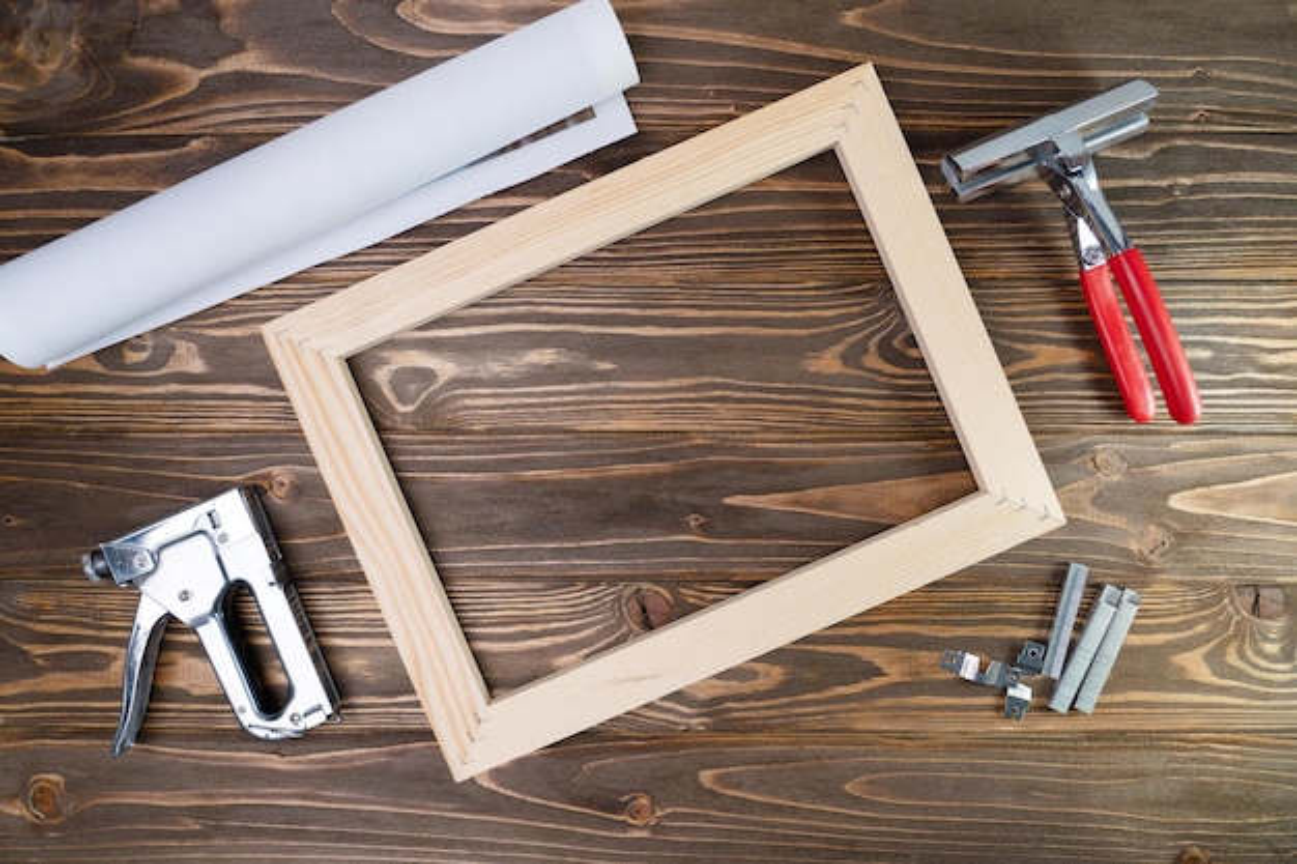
Checking: how far is the wooden frame located at (583,233) from my camera right now? Use centimeters. -> Approx. 82 centimetres.
What distance is the grey staple strip located at (1107,651) from the camera at? Use centimeters. -> Approx. 85 centimetres.
Depth reading at the red handle located at (1159,336)? Use centimeters. -> Approx. 80 centimetres.
camera to point (373,440) distance pls
Use centimeters. -> Approx. 83 centimetres.
For this image, determine the depth of point (784,715). Use centimeters. -> Approx. 86 centimetres.
